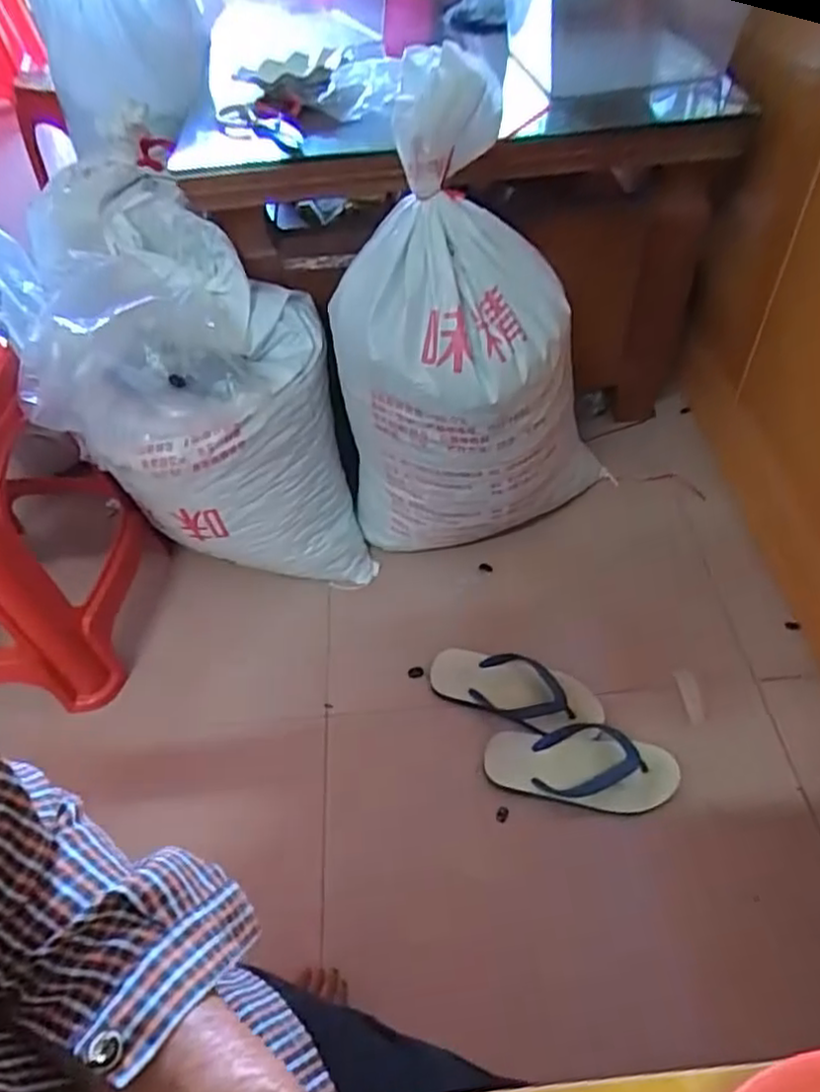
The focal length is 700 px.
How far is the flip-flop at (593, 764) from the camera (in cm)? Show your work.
Opposite edges: (488, 742), (679, 786)
Real size ≈ 25.2 cm
Size in the image = √((679 - 488)² + (786 - 742)²) = 196 px
Depth = focal length × real size / size in the image = 700 × 25.2 / 196 = 90.0 cm
